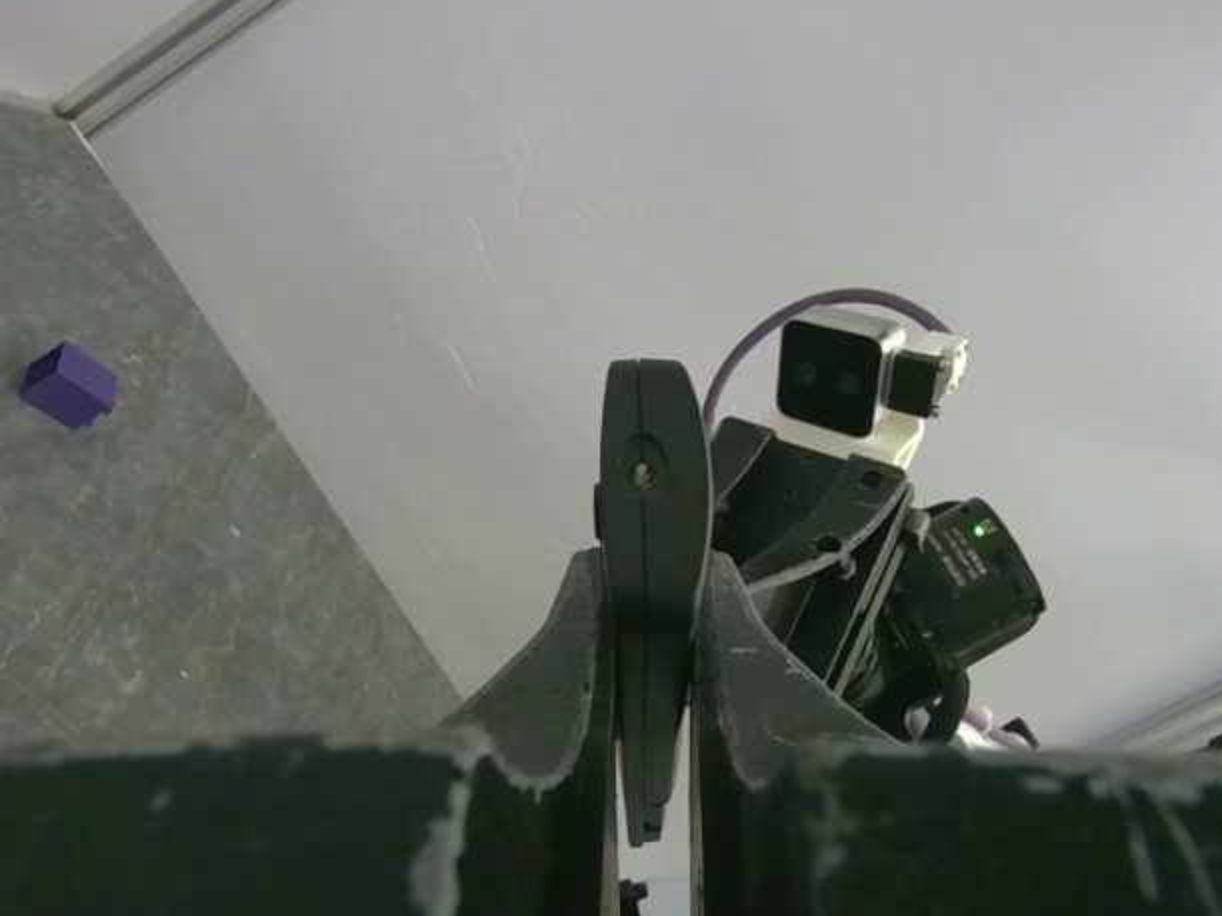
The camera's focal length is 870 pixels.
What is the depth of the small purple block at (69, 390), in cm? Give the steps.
Actual size ≈ 4.3 cm
Edges: (52, 416), (91, 357)
Size in the image = √((91 - 52)² + (416 - 357)²) = 71 px
Distance from the camera = focal length · actual size / size in the image = 870 · 4.3 / 71 = 52.7 cm
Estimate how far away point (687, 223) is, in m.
0.780
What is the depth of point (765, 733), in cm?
7.6
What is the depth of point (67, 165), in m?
0.694
